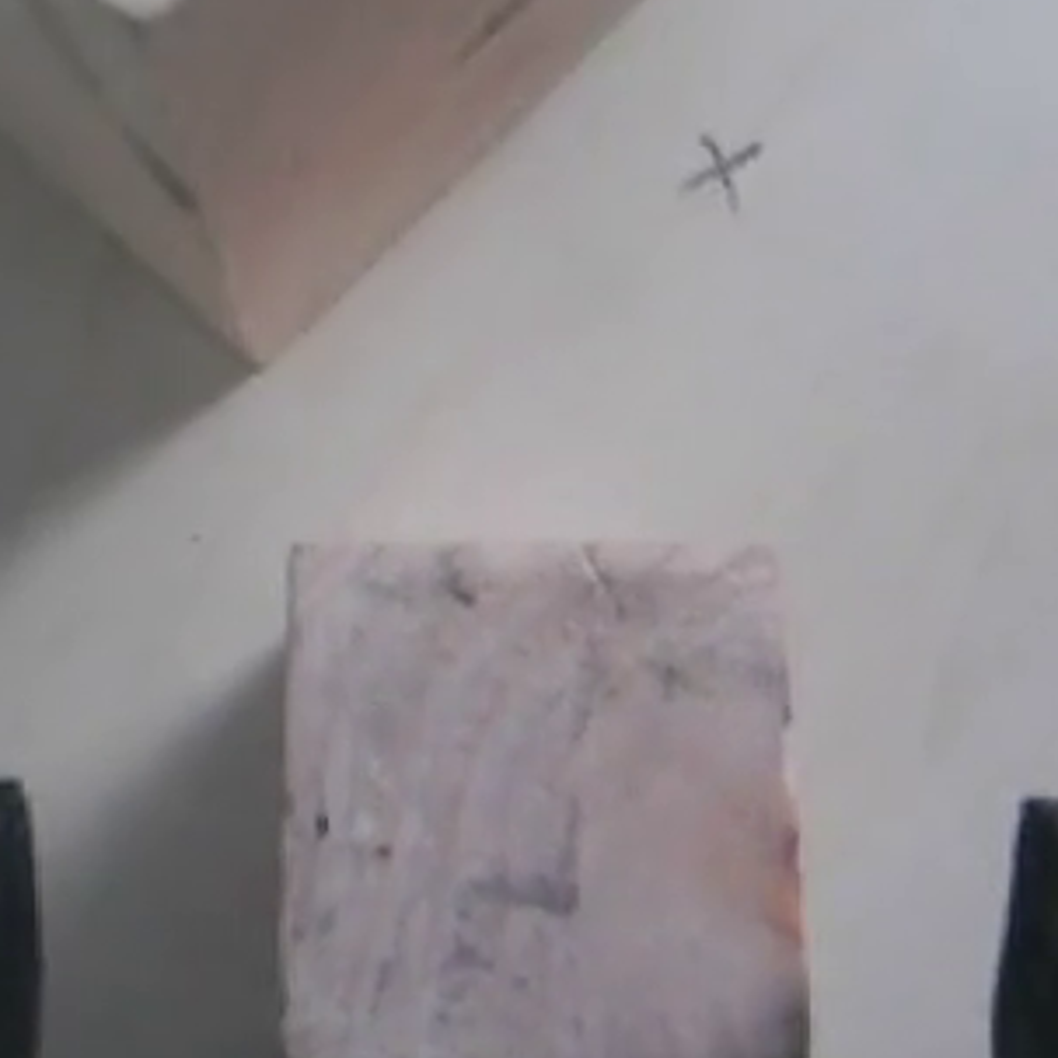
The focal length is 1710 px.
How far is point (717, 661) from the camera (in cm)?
13.0
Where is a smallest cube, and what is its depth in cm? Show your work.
Position in the image: (539, 766)
Opposite edges: (288, 811), (794, 811)
Size in pixels = 794 - 288 = 506 px
Physical size ≈ 3.8 cm
Distance = focal length * physical size / size in pixels = 1710 * 3.8 / 506 = 12.8 cm
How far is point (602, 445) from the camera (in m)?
0.175
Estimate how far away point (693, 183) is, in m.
0.183
